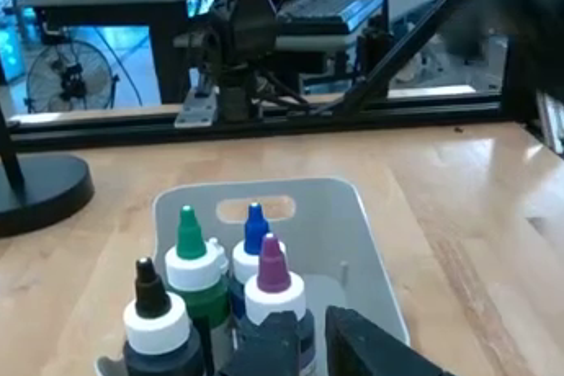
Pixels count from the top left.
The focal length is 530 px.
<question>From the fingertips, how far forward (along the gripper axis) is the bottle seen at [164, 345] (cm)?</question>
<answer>10.6 centimeters.</answer>
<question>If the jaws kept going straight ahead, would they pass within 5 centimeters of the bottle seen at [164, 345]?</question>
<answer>No.</answer>
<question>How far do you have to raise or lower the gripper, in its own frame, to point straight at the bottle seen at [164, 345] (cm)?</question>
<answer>Down: 7.3 centimeters.</answer>
